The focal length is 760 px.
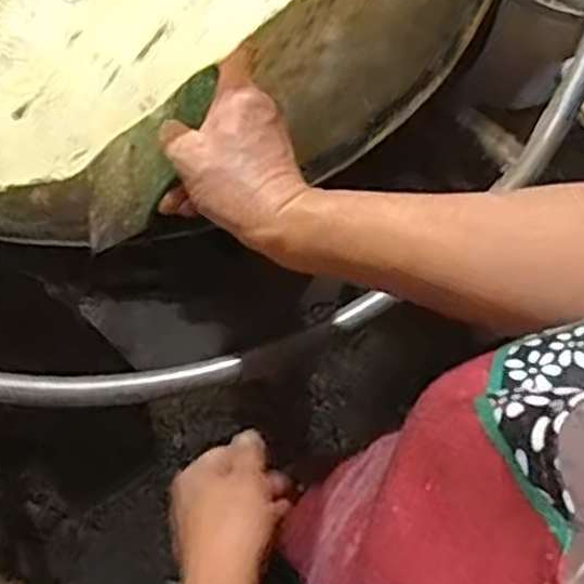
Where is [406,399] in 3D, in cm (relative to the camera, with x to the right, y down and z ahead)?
(18.8, 17.4, 137.1)

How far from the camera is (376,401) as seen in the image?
4.477 ft

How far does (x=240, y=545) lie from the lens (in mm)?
459

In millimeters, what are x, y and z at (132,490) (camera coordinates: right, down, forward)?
(-271, 321, 1315)

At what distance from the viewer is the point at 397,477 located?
0.230 metres

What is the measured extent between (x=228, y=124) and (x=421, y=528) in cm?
26.8

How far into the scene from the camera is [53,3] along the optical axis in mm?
533

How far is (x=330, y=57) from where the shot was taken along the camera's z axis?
52.9 cm

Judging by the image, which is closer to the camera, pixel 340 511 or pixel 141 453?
pixel 340 511

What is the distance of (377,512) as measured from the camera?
0.228 meters

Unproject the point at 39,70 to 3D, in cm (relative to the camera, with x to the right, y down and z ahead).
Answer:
(-17.7, -15.4, 50.3)

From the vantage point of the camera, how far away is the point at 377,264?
399 millimetres

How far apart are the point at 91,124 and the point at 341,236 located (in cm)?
17.4

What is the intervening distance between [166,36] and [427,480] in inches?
13.02

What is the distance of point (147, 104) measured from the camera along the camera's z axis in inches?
16.96

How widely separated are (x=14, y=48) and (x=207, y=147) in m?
0.211

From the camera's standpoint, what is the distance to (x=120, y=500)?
1.311m

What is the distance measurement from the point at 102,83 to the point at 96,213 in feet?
0.295

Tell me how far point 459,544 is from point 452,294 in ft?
0.669
